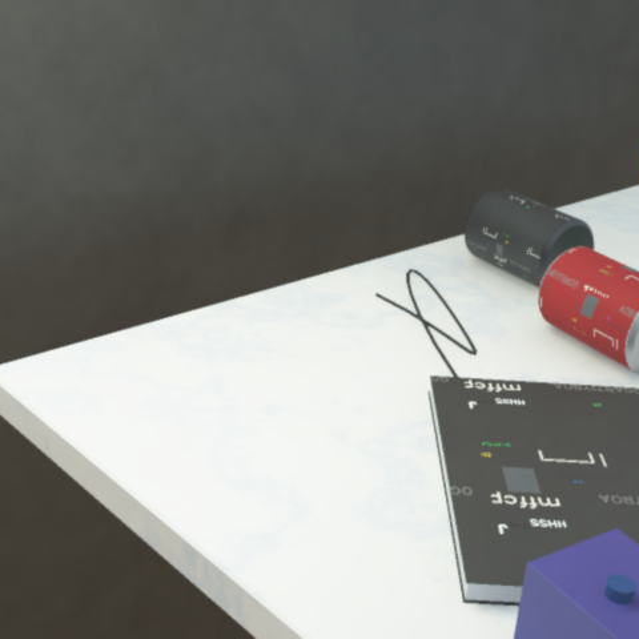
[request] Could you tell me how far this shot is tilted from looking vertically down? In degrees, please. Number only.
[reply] 65
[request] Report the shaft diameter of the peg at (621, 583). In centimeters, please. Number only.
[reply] 1.4
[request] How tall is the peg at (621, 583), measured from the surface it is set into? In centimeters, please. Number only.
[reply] 0.7
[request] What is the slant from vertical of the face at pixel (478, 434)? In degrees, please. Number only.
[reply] 90
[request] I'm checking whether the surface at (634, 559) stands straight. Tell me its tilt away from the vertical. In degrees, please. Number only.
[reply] 90
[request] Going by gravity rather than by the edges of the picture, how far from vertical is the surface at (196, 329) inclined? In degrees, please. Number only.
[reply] 90
